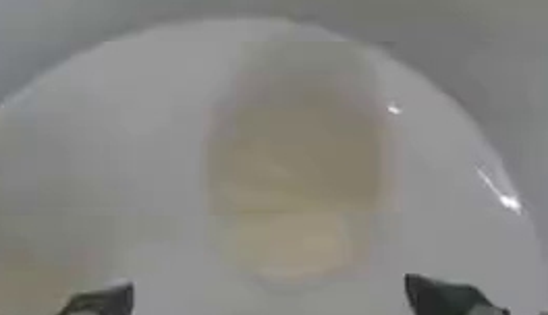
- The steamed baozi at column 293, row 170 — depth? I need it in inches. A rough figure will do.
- 12 inches
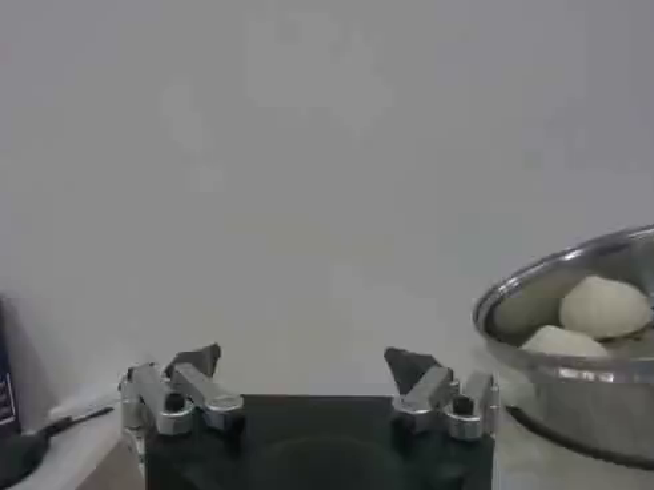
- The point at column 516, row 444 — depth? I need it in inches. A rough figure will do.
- 15 inches
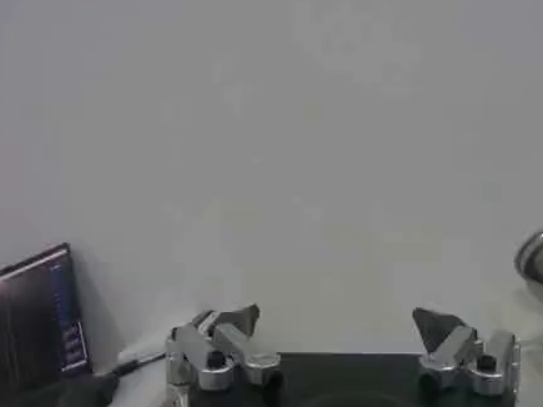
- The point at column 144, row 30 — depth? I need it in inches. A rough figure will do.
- 30 inches
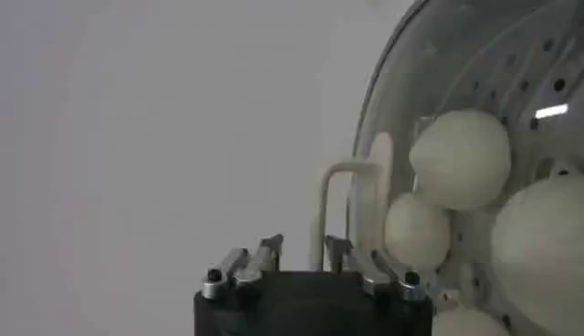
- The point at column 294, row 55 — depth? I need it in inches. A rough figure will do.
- 20 inches
